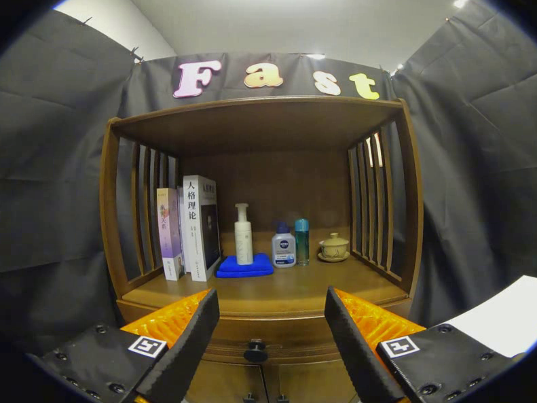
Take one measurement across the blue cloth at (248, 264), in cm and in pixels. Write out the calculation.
True size ≈ 12.2 cm
Edge pixels: (219, 267), (271, 263)
Apparent size = √((271 - 219)² + (267 - 263)²) = 52 px
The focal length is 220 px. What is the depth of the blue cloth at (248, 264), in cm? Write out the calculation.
Distance = focal length · true size / apparent size = 220 · 12.2 / 52 = 51.6 cm
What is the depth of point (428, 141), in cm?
99.5
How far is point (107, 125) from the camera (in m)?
0.31
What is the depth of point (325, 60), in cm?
132.5
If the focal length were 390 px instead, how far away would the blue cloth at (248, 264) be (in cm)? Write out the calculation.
Distance = focal length · true size / apparent size = 390 · 12.2 / 52 = 91.5 cm
